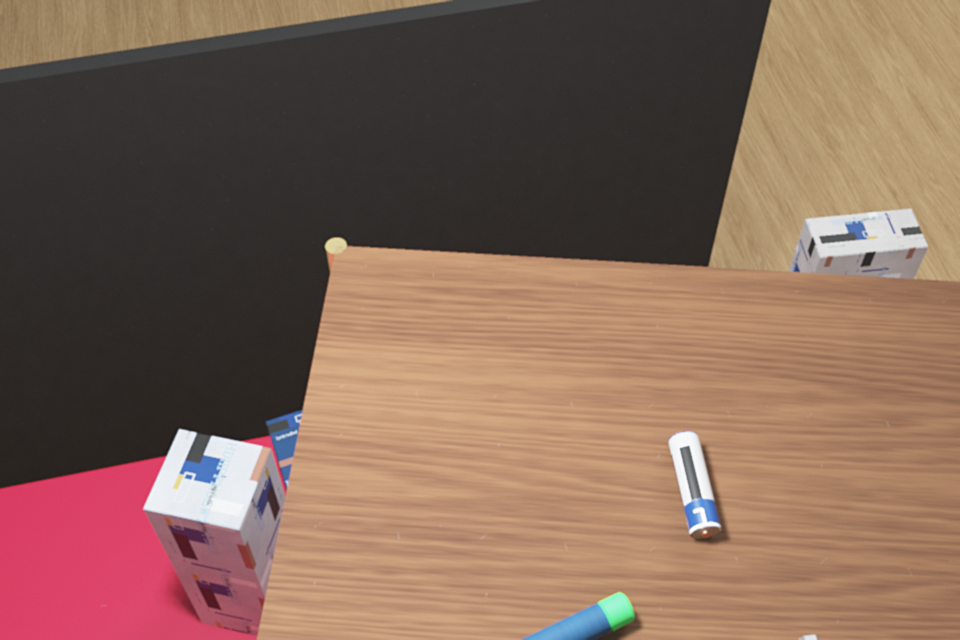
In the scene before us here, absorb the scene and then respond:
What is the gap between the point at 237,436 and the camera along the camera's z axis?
1637 millimetres

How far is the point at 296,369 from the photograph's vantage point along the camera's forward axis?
1.54 metres

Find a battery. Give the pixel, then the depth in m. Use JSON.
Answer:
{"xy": [694, 485], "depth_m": 0.540}

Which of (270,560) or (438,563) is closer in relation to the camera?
(438,563)

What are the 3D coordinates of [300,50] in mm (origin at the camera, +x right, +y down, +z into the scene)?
(-174, -261, 1129)

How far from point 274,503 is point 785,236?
1.64 meters

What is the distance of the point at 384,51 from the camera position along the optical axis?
3.783 ft

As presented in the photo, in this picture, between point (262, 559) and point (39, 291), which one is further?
point (39, 291)

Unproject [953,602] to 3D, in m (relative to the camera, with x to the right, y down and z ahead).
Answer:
(0.211, 0.126, 0.520)

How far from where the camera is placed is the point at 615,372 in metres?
0.59

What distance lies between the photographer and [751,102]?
2482 millimetres

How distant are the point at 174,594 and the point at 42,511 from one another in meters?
0.14

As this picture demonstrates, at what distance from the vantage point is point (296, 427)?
94.2 centimetres

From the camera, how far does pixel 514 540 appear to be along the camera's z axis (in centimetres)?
53.9

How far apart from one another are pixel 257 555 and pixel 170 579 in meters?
0.17

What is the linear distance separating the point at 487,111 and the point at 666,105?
0.21 metres

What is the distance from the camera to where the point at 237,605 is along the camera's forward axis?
865 mm

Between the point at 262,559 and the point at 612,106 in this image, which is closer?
the point at 262,559
